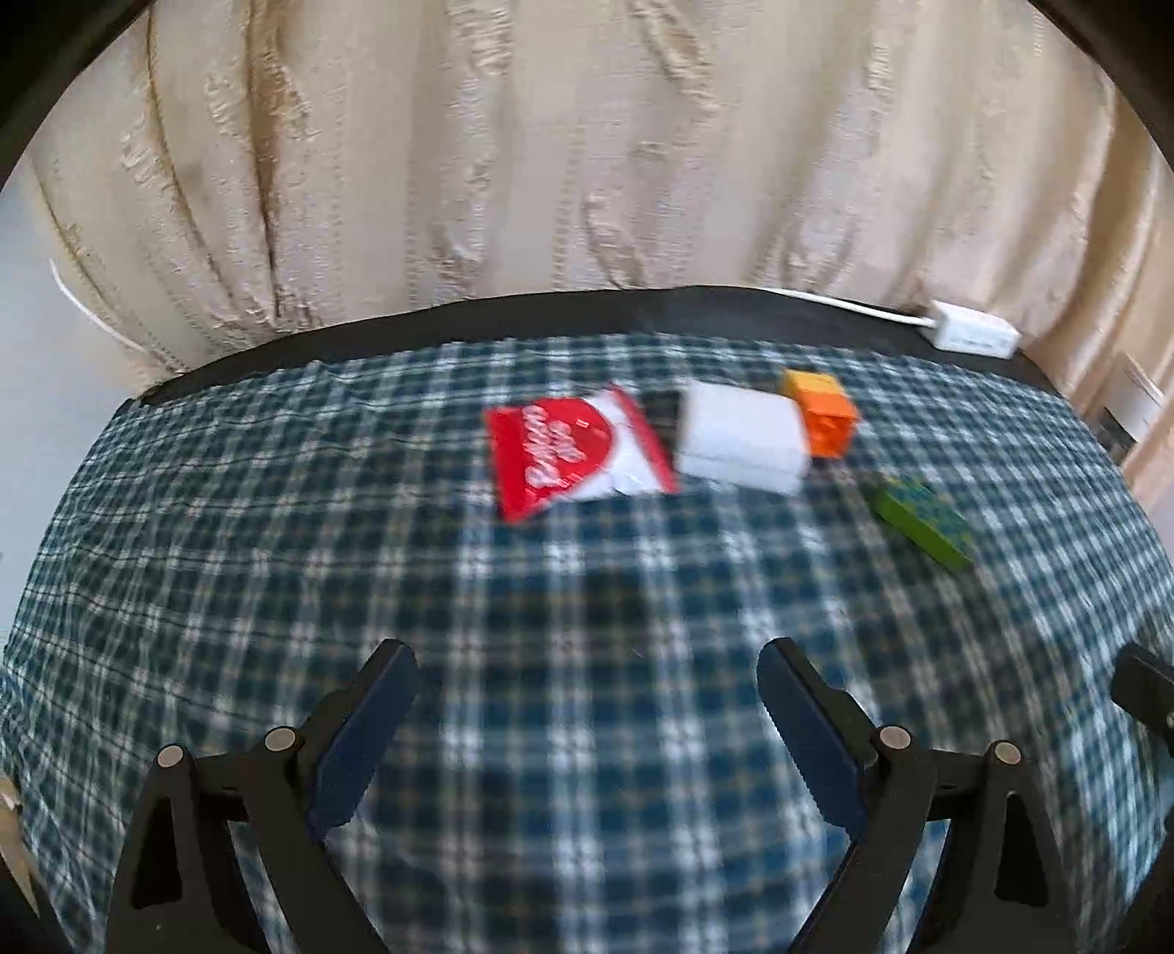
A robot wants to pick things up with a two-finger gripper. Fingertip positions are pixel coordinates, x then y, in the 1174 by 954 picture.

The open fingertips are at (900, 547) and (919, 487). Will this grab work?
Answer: Yes

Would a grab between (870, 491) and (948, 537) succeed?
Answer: No

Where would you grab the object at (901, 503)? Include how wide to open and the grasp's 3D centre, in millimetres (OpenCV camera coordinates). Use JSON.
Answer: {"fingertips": [[867, 484], [974, 569]], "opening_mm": 81, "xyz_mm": [178, 6, 194]}

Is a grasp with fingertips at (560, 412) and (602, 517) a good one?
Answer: Yes

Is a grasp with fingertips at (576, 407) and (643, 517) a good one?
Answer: Yes

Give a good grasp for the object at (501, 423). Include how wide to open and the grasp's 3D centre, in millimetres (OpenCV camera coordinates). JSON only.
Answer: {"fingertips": [[483, 437], [657, 435]], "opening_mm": 89, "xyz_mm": [-10, -40, 225]}

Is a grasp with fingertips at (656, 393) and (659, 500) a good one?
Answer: No

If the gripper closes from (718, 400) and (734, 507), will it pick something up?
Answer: Yes

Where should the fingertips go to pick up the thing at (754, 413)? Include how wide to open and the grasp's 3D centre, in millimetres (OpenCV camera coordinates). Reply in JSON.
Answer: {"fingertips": [[776, 390], [809, 501]], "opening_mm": 89, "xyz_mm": [109, -42, 226]}

